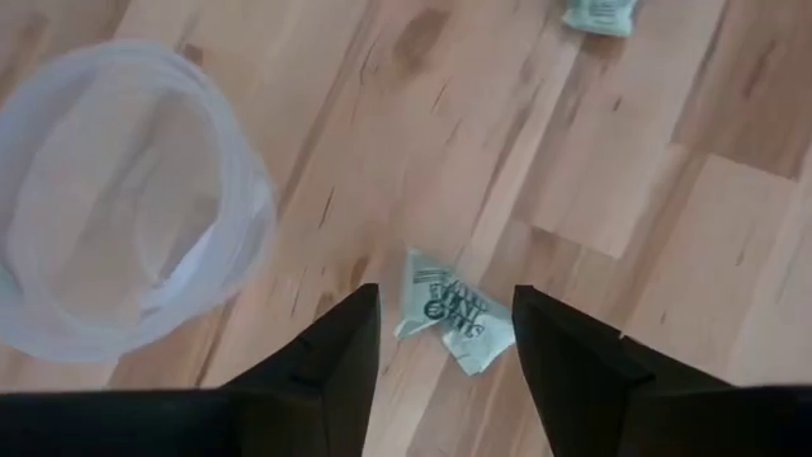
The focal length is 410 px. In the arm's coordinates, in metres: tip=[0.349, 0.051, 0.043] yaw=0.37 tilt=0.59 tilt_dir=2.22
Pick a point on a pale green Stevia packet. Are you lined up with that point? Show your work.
Pale green Stevia packet: pixel (440, 302)
Spot straight below the gripper: (464, 305)
Offset right in the image ≈ -0.009 m
Offset up in the image ≈ 0.001 m
Image right, in the arm's axes = (cos(yaw), sin(yaw)) = (cos(0.37), sin(0.37)) = (0.932, 0.362)
Image up, in the arm's axes = (-sin(yaw), cos(yaw)) = (-0.362, 0.932)
Move = offset right · image right + offset up · image up = -0.009 · (0.932, 0.362) + 0.001 · (-0.362, 0.932) = (-0.009, -0.002) m
Target = tip + move = (0.349, 0.051) + (-0.009, -0.002) = (0.340, 0.049) m
Distance to move = √((-0.009)² + (-0.002)²) = 0.009 m
Lined up (within 0.02 m)? 0.009 < 0.02, so yes
